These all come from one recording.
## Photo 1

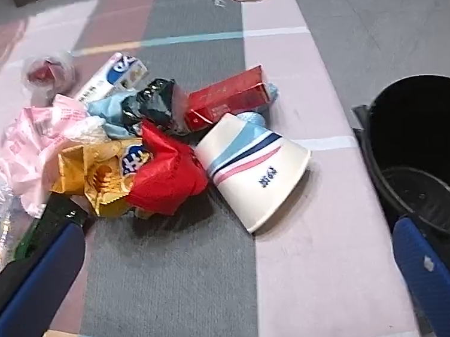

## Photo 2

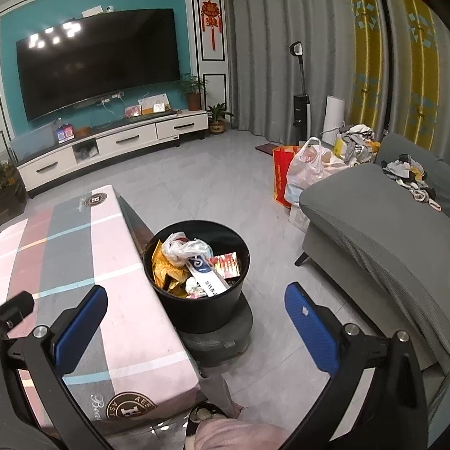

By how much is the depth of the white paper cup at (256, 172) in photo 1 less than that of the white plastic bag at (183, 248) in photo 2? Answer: 114 mm
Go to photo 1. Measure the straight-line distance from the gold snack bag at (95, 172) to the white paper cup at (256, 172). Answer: 136 mm
